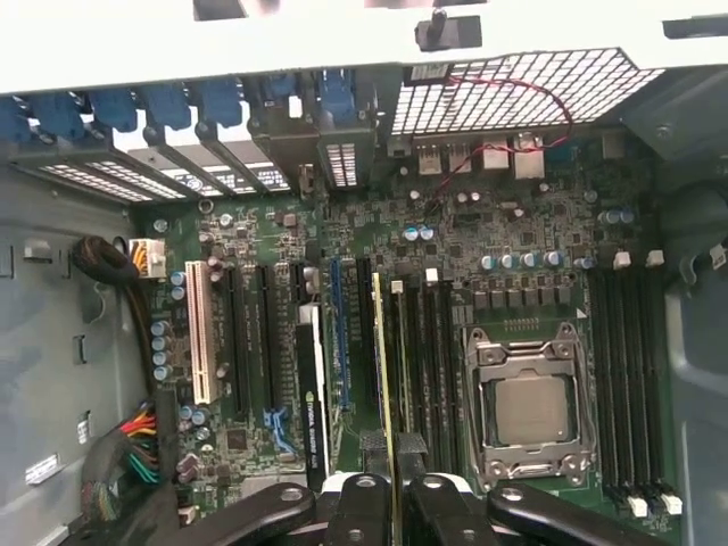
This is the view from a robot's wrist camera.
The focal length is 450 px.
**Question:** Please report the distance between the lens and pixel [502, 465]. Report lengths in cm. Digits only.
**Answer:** 27.6

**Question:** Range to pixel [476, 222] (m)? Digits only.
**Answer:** 0.282

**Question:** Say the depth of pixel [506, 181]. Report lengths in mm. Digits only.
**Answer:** 281

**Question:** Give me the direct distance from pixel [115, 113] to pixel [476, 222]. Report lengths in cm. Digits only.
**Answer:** 20.2

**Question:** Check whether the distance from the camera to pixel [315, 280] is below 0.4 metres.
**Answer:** Yep

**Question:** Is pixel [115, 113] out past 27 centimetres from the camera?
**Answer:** Nope

